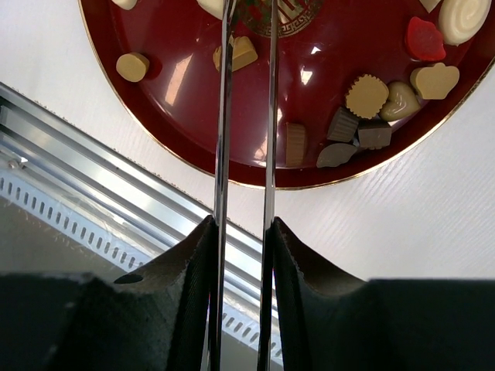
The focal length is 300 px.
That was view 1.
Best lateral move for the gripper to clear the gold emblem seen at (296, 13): left.
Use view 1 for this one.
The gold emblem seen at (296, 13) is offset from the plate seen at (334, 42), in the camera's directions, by 1.1 inches to the left, 0.8 inches up and 0.1 inches back.
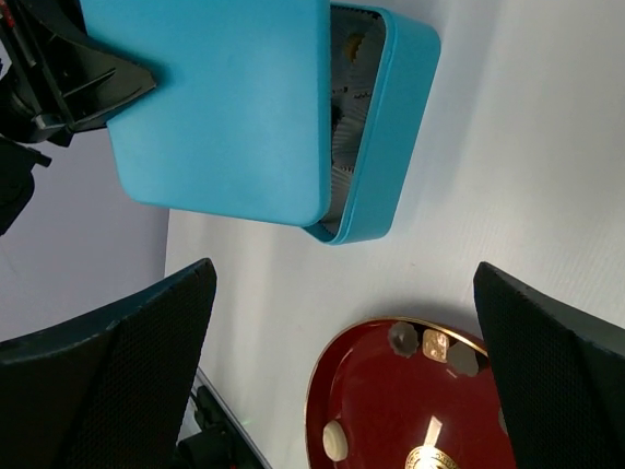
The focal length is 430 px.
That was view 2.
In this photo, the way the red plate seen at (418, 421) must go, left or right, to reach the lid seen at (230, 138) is left.
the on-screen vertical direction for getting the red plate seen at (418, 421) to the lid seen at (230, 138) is up
